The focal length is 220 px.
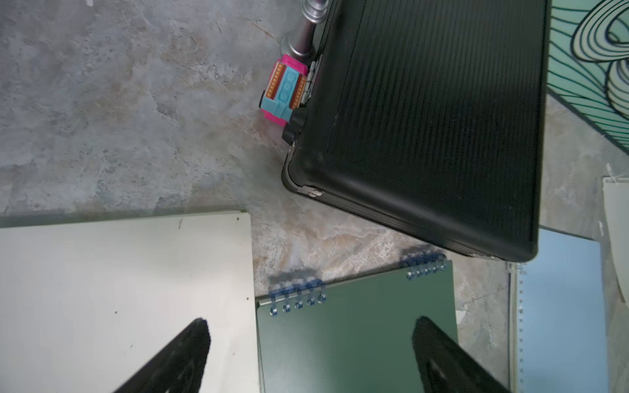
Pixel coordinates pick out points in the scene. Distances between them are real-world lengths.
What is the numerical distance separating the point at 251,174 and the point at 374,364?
18.0cm

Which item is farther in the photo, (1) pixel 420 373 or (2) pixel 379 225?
(2) pixel 379 225

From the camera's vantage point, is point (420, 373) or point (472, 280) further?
point (472, 280)

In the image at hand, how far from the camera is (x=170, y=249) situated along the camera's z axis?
14.7 centimetres

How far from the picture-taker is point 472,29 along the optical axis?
0.566 ft

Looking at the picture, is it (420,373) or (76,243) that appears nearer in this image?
(420,373)

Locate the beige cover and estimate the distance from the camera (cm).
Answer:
[119, 289], 13.7 cm

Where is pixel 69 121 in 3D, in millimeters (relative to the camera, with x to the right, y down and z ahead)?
(-155, -47, 141)

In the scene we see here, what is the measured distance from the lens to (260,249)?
6.63 inches

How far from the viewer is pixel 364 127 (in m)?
0.133

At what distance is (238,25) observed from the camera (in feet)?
0.594

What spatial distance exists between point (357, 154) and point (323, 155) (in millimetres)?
22

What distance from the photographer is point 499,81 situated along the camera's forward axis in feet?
0.578

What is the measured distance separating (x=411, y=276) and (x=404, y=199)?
3.94 inches

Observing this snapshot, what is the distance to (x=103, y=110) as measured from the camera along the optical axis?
0.484 ft

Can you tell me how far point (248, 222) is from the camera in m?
0.160

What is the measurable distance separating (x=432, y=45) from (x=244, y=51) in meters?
0.143

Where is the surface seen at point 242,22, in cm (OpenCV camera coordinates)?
(-5.6, -13.8, 18.2)
